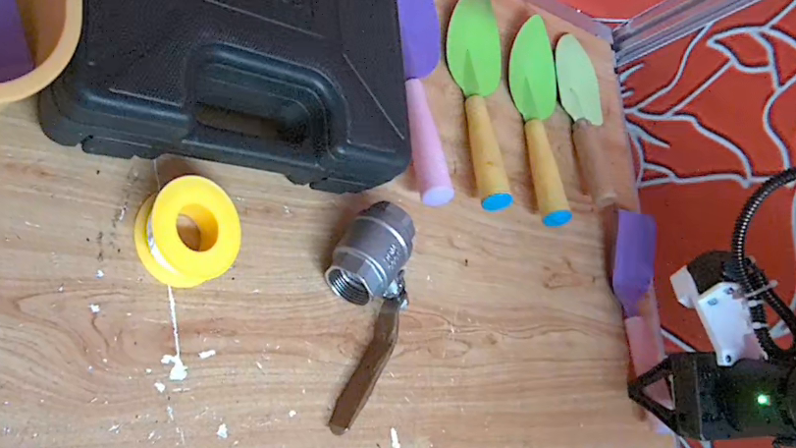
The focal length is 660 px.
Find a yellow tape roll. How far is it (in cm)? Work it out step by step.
Location: (184, 263)
Opposite edges: (164, 185), (211, 279)
Size in the image = sqrt((211 - 164)^2 + (279 - 185)^2) = 105 px
Physical size: about 5.7 cm
Depth = focal length * physical size / size in the image = 660 * 5.7 / 105 = 35.8 cm
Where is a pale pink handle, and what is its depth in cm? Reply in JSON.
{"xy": [439, 190], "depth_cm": 49.5}
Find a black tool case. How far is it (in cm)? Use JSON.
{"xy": [242, 46], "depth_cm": 37.8}
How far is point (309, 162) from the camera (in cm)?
41.6
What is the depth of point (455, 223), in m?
0.55
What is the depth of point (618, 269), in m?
0.65
